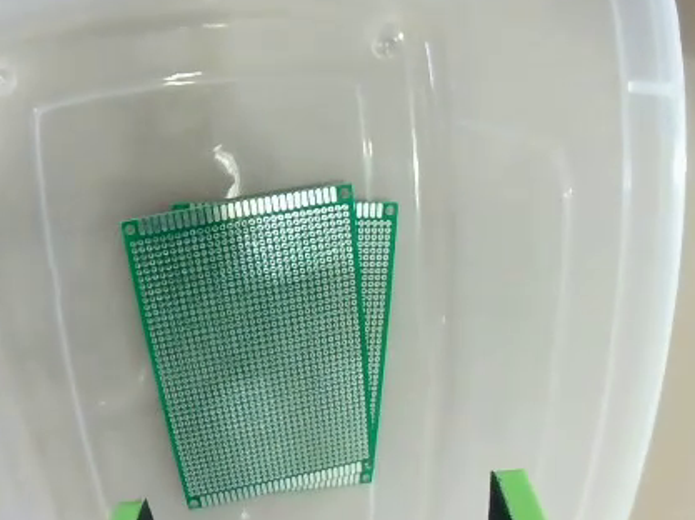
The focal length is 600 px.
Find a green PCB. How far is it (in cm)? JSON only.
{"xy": [249, 284], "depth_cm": 21.6}
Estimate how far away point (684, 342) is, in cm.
27.2
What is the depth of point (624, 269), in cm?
14.0
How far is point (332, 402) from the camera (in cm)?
24.0
